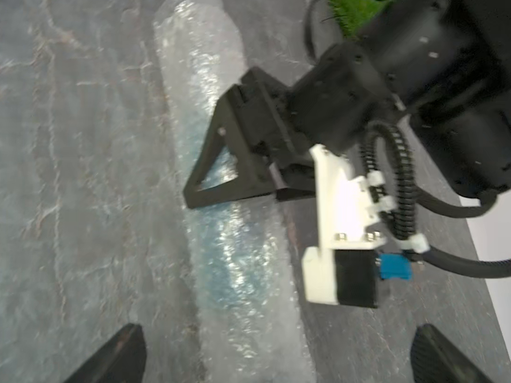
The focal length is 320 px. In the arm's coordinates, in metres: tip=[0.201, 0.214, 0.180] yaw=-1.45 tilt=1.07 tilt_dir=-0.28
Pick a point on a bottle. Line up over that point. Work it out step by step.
Bottle: at (237, 275)
Going straight down, the gripper lands at: (131, 343)
Gap right in the picture ≈ 0.049 m
Gap up in the picture ≈ 0.039 m
Picture right, in the arm's axes = (cos(yaw), sin(yaw)) = (cos(-1.45), sin(-1.45)) = (0.121, -0.993)
Picture up, in the arm's axes = (-sin(yaw), cos(yaw)) = (0.993, 0.121)
Move = gap right × picture right + gap up × picture up = 0.049 × (0.121, -0.993) + 0.039 × (0.993, 0.121) = (0.045, -0.044) m
Goal = tip + move = (0.201, 0.214) + (0.045, -0.044) = (0.246, 0.170) m
Distance to move = √(0.045² + (-0.044)²) = 0.063 m
Already lined up (within 0.02 m)? 0.063 ≥ 0.02, so no
